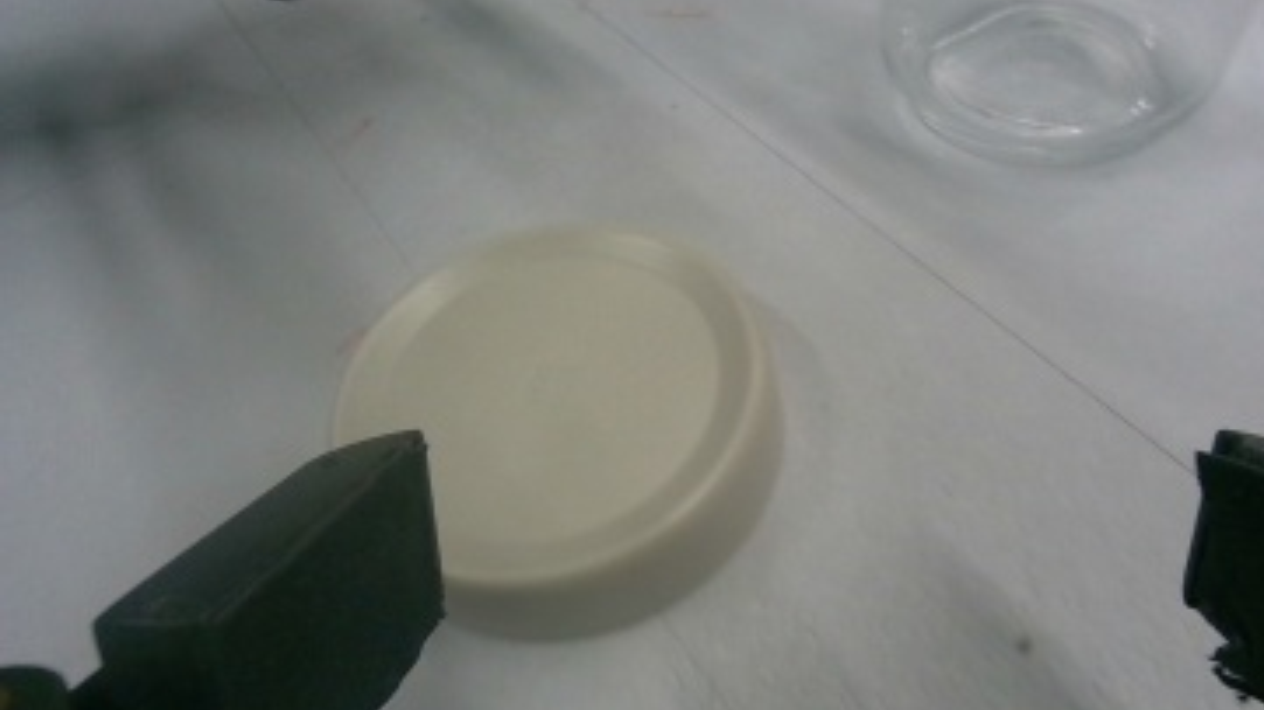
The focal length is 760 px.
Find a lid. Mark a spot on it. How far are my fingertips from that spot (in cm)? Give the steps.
Where the fingertips would meet: pixel (801, 456), depth ≈ 11.2 cm
Lid: pixel (568, 358), depth ≈ 14.1 cm
Forward = object depth - fingertip depth = 14.1 - 11.2 = 2.9 cm
Right of the fingertips ≈ -4.1 cm
Down from the fingertips ≈ -1.6 cm
Straight-line distance = sqrt(forward^2 + right^2 + down^2) = sqrt(2.9^2 + (-4.1)^2 + (-1.6)^2) = 5.3 cm
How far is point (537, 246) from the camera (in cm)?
15.7
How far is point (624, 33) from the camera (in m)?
0.231
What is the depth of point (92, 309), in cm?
18.4
